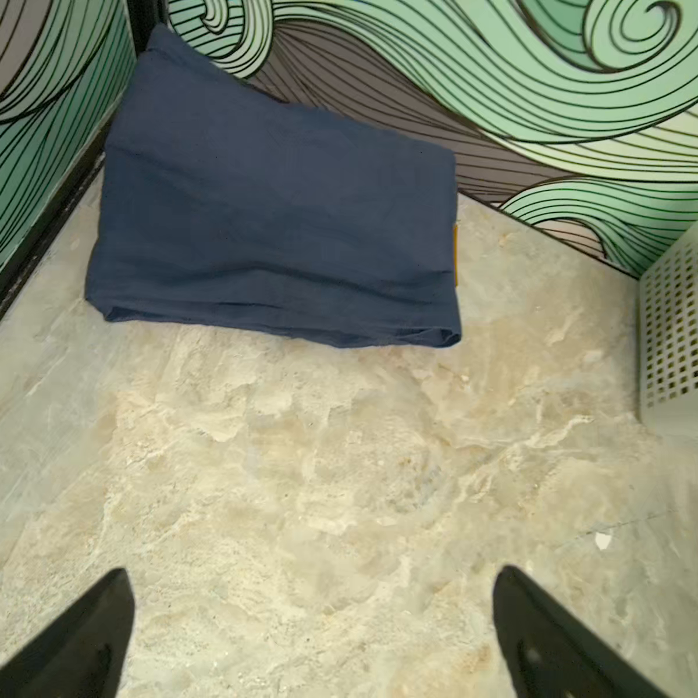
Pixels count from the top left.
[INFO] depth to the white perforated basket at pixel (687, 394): 14 inches
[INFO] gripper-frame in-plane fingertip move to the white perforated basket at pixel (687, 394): right 13 inches / down 4 inches
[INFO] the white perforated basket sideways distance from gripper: right 13 inches
